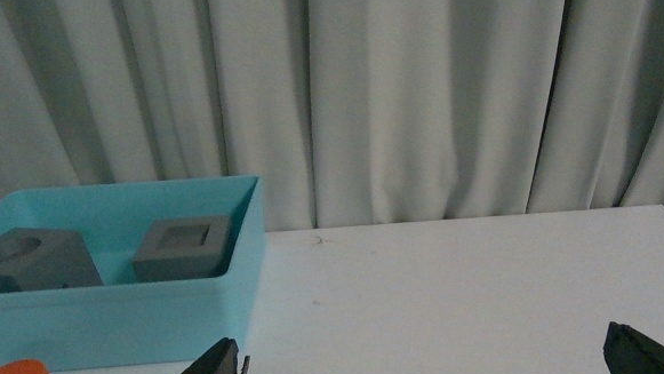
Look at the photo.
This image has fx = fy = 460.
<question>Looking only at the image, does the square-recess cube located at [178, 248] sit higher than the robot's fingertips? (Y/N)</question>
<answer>Y.</answer>
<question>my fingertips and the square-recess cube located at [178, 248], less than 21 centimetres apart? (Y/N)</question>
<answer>N.</answer>
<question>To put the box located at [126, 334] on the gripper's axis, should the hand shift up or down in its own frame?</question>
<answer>Down.</answer>
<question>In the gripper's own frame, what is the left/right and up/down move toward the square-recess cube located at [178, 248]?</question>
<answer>21.0 centimetres left, then 18.3 centimetres down.</answer>
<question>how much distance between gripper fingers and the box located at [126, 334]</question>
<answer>41.5 centimetres.</answer>
